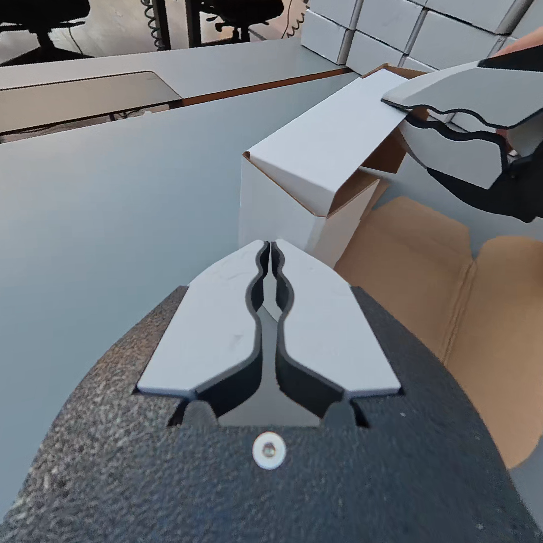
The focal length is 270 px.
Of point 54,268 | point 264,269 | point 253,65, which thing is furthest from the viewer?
point 253,65

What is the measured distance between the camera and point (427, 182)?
323 millimetres

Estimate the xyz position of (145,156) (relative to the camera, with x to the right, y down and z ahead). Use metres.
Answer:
(-0.132, -0.122, 0.282)

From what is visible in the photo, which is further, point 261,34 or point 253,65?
point 261,34

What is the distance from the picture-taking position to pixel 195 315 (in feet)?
0.272

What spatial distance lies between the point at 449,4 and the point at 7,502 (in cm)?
62.0

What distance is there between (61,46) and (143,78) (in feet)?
8.250

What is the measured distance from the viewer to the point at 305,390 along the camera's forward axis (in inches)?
2.77

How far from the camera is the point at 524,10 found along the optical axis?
31.6 cm

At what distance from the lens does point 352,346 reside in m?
0.074

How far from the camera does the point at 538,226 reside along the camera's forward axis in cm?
30.2

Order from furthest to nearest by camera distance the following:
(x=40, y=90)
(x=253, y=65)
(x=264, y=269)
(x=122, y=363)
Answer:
(x=253, y=65) > (x=40, y=90) > (x=264, y=269) > (x=122, y=363)

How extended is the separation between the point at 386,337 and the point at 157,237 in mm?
201

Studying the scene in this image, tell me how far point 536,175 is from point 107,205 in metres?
0.311

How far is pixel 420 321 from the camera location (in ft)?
0.694

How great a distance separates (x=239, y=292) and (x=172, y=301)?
0.022 m

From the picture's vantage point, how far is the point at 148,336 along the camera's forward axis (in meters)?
0.076

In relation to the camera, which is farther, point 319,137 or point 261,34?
point 261,34

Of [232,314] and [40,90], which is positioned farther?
[40,90]

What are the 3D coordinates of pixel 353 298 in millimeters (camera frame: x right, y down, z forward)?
(27, 9, 90)

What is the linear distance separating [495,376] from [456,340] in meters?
0.044

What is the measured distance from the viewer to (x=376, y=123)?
0.548 ft

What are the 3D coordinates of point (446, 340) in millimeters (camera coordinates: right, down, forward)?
(132, 52, 205)
